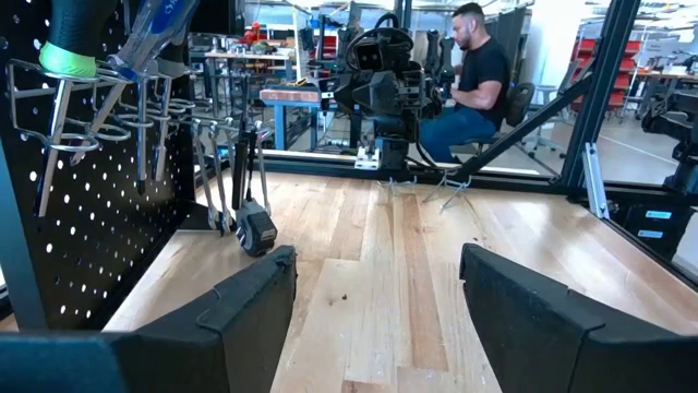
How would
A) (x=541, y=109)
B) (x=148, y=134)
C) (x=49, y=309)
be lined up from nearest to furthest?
(x=49, y=309), (x=148, y=134), (x=541, y=109)

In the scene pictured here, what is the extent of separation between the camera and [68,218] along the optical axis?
242 millimetres

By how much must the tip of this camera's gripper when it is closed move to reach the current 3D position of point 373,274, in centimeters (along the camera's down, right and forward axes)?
(6.9, 1.6, 30.7)

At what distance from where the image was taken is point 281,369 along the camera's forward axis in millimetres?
285

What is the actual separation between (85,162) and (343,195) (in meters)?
0.428

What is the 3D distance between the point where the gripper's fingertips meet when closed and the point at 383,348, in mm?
231

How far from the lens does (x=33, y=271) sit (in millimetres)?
214

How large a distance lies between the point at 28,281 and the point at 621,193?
0.882m

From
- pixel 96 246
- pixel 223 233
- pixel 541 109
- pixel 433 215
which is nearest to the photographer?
pixel 96 246

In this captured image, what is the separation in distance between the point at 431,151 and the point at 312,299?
225.6 cm

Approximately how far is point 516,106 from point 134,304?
8.126 feet

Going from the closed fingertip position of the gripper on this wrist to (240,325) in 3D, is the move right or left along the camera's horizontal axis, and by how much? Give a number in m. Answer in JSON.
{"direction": "left", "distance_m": 0.030}

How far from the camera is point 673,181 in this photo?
28.30 inches

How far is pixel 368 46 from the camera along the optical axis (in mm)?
557

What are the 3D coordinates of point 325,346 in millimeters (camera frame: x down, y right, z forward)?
(129, -23, 310)

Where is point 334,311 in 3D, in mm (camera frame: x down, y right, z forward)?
(112, -17, 353)

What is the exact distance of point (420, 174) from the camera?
0.736 meters

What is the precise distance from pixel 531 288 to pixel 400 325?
0.284 metres

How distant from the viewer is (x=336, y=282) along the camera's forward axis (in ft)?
1.310

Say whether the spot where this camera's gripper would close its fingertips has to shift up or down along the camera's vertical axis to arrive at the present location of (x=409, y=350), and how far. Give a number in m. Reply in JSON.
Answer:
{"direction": "down", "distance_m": 0.115}

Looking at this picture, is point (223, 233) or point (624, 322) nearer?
point (624, 322)

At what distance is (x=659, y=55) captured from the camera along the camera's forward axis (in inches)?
143.62

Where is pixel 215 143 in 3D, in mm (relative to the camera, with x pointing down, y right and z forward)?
(-69, -167, 434)

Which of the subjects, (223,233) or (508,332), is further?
(223,233)

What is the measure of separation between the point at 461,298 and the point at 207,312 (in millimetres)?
362

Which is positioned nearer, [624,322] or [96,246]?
[624,322]

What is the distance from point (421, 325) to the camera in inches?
13.43
